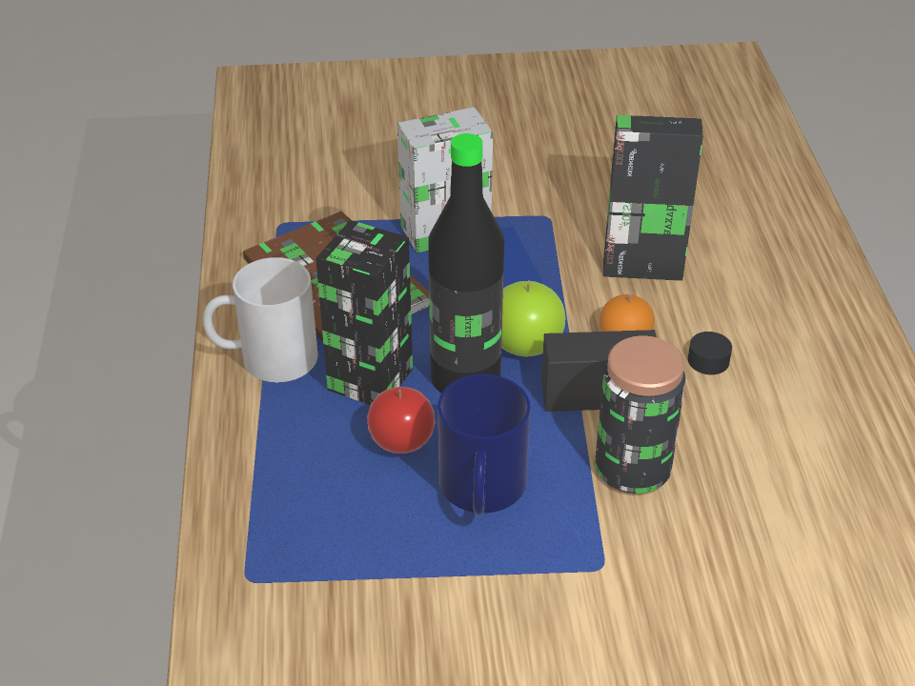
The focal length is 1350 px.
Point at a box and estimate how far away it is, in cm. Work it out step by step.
Pixel: (365, 311)
Opposite edges: (361, 223), (367, 403)
Apparent span = sqrt((367 - 361)**2 + (403 - 223)**2) = 180 px
Real span ~ 19.6 cm
Depth = focal length * real span / apparent span = 1350 * 19.6 / 180 = 147.0 cm
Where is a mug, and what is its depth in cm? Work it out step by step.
Pixel: (271, 329)
Opposite edges: (253, 262), (264, 380)
Apparent span = sqrt((264 - 253)**2 + (380 - 262)**2) = 119 px
Real span ~ 12.8 cm
Depth = focal length * real span / apparent span = 1350 * 12.8 / 119 = 145.2 cm
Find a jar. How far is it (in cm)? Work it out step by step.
Pixel: (640, 413)
Opposite edges: (632, 493), (648, 336)
Apparent span = sqrt((648 - 632)**2 + (493 - 336)**2) = 158 px
Real span ~ 16.0 cm
Depth = focal length * real span / apparent span = 1350 * 16.0 / 158 = 136.7 cm
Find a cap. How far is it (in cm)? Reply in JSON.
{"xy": [709, 353], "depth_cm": 146.1}
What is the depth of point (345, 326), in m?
1.372
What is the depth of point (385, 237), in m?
1.351
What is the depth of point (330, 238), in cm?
162.9
